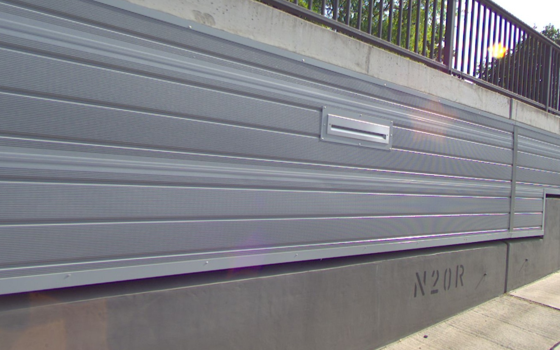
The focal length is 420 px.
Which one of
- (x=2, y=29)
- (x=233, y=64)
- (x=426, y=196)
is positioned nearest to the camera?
(x=2, y=29)

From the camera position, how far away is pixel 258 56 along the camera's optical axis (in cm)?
243

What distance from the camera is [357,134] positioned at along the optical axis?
9.59ft

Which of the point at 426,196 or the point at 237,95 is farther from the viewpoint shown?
the point at 426,196

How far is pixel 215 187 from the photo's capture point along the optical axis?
7.59 feet

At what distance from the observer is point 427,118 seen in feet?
11.4

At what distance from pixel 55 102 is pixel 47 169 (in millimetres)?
274

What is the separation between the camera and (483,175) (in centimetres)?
405

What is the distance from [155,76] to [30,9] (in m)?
0.55

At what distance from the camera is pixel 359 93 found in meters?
2.95

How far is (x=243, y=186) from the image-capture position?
2.42 meters

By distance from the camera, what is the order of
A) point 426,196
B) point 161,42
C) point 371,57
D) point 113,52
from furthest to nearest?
1. point 426,196
2. point 371,57
3. point 161,42
4. point 113,52

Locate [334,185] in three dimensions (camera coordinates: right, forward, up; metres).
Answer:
(0.37, 2.86, -0.07)

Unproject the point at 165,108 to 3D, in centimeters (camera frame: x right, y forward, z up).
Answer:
(-56, 213, 32)

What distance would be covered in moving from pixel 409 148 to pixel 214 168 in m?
1.77

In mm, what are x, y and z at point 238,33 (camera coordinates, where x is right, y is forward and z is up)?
(-234, 2388, 777)

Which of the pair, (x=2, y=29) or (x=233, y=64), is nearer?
(x=2, y=29)

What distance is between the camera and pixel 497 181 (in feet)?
13.8

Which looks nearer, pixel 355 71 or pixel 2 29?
pixel 2 29

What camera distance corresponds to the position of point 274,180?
254 centimetres

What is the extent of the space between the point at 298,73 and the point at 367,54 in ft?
2.33

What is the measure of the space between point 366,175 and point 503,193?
216 cm

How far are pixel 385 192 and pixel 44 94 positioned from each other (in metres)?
2.28
